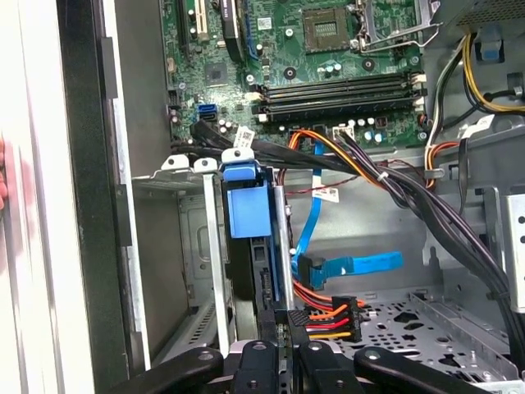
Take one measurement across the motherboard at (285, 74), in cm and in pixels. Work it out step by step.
True size ≈ 24.1 cm
Endpoints: (166, 74), (423, 74)
Size in pixels = 423 − 166 = 257 px
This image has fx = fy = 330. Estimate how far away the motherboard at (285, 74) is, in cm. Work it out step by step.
Distance = focal length × true size / size in pixels = 330 × 24.1 / 257 = 30.9 cm
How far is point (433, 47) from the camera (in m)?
0.310
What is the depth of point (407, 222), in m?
0.324
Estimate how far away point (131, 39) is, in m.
0.227
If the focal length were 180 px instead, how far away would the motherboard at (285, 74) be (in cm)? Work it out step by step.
Distance = focal length × true size / size in pixels = 180 × 24.1 / 257 = 16.9 cm
